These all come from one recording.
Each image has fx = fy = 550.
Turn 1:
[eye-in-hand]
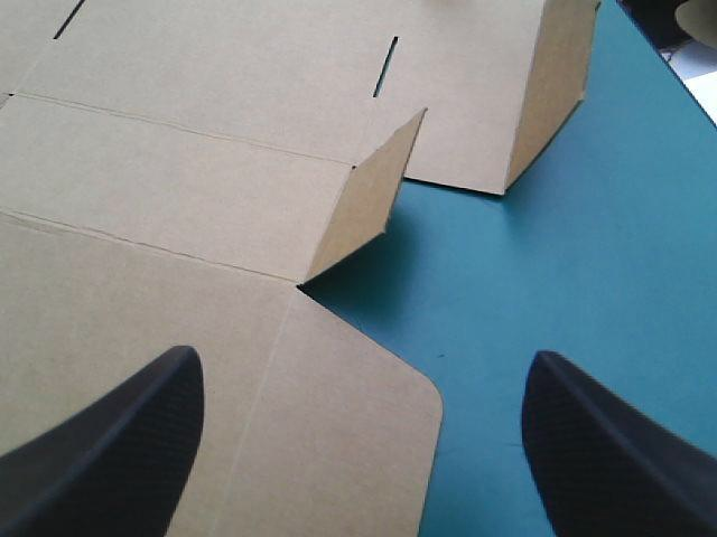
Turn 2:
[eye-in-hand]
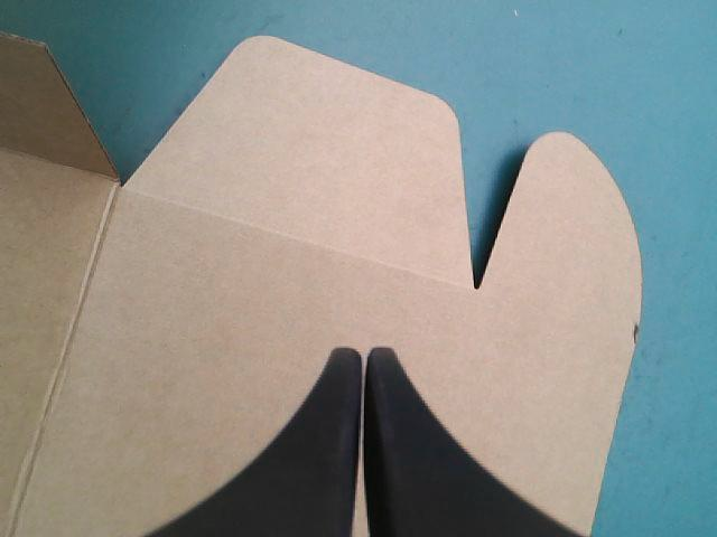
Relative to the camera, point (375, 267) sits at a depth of 0.297 meters.
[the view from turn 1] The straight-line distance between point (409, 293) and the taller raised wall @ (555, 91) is 0.140 meters.
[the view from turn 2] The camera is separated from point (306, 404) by 0.093 meters.
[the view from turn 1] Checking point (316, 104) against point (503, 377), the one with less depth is point (503, 377).
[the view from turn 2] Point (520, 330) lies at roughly 0.310 meters from the camera.
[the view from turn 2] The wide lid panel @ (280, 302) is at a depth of 0.285 meters.
